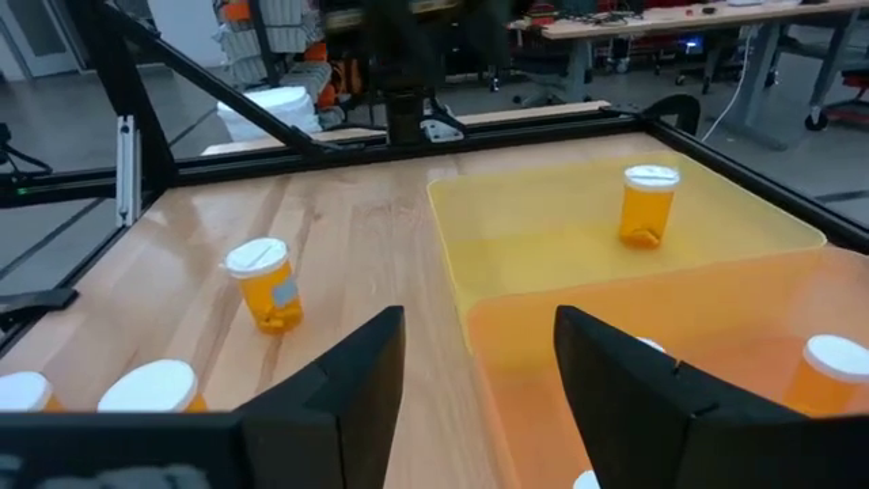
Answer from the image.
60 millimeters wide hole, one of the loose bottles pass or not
Yes

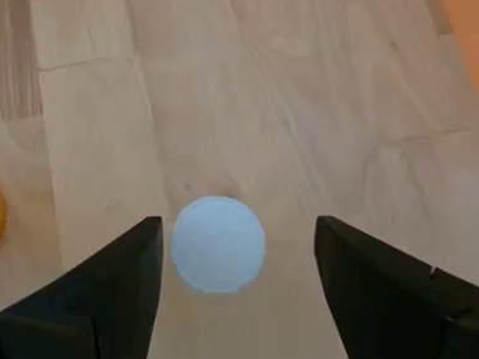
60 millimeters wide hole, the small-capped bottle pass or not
Yes

